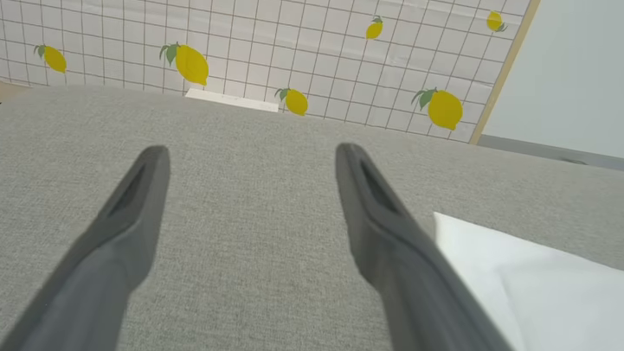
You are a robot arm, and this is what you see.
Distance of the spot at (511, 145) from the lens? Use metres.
1.279 m
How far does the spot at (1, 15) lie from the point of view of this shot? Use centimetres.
85.7 cm
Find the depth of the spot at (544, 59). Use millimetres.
1149 mm
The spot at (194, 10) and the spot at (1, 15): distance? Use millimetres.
471 mm
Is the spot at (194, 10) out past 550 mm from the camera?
yes
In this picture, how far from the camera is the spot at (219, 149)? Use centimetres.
39.7 cm
